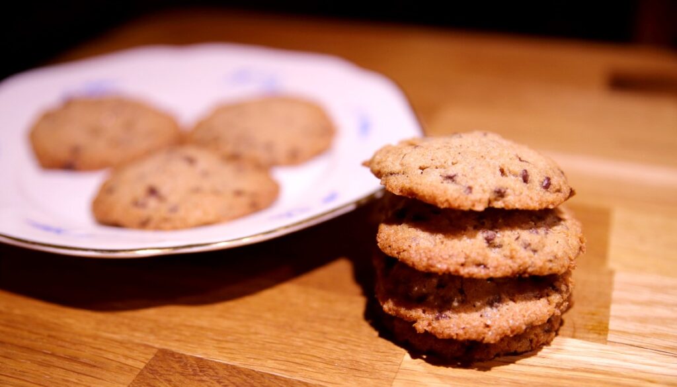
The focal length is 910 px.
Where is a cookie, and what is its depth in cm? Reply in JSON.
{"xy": [471, 172], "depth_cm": 30.3}
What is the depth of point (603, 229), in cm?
39.0
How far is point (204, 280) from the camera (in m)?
0.36
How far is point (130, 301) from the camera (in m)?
0.35
